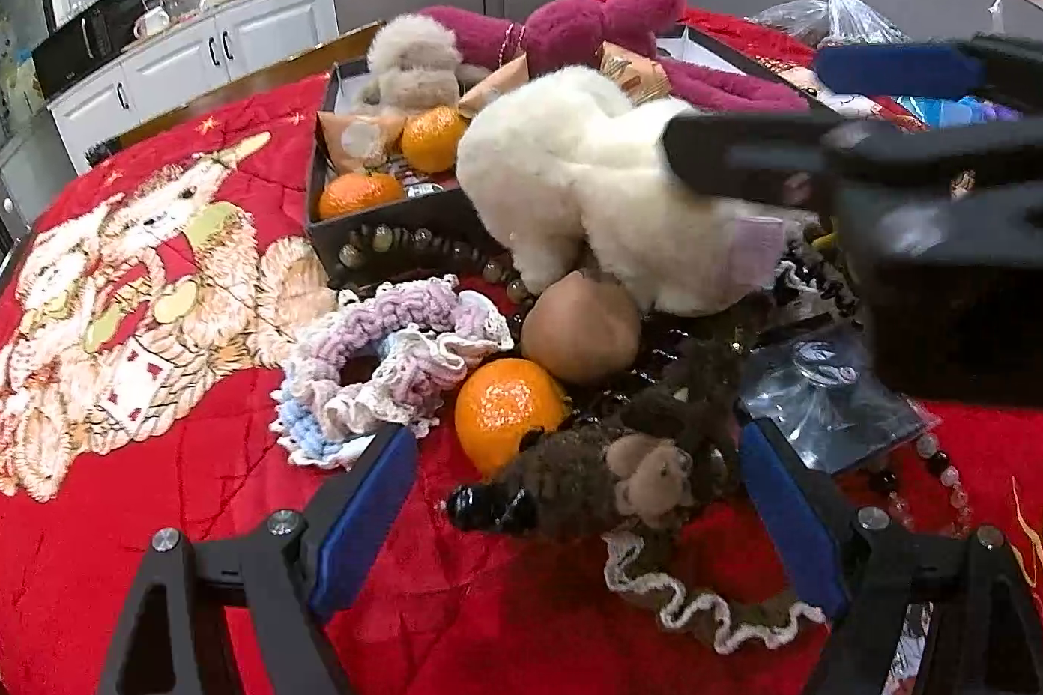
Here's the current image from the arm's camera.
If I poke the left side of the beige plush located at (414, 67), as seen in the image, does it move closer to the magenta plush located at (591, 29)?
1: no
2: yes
2: yes
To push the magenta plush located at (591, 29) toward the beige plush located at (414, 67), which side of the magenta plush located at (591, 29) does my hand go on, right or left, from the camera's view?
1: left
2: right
2: right
